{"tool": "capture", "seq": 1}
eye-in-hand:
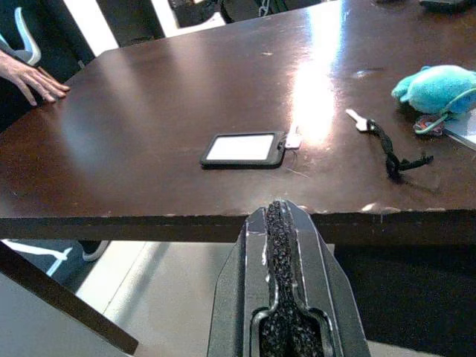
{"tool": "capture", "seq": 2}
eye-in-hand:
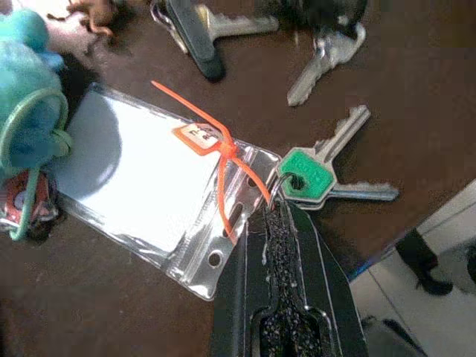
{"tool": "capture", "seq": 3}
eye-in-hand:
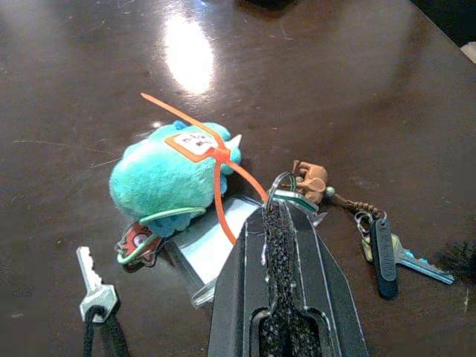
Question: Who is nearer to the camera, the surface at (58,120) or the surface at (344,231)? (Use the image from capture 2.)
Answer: The surface at (344,231).

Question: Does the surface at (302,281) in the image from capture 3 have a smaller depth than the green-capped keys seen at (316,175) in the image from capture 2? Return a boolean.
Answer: True

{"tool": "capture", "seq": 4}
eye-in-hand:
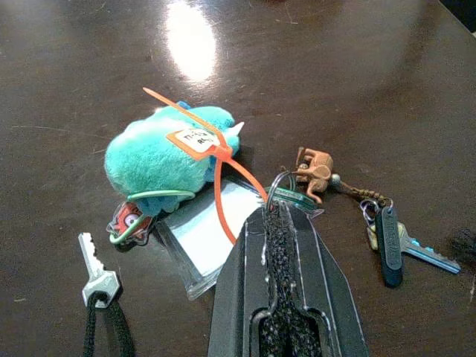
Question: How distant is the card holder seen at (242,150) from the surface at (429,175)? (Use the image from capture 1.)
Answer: 20.4 cm.

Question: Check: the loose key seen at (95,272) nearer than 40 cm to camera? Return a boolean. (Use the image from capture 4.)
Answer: True

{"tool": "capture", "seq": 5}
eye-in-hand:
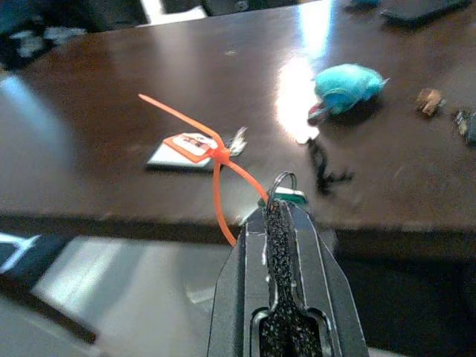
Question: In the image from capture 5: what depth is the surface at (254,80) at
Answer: 50.7 cm.

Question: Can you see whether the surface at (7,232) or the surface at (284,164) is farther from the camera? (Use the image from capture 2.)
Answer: The surface at (7,232).

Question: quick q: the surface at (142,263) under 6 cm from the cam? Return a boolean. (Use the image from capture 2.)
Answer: False

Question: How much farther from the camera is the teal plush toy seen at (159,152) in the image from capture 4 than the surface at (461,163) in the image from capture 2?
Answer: 6.4 cm.

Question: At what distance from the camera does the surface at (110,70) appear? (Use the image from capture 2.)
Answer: 15.6 cm.

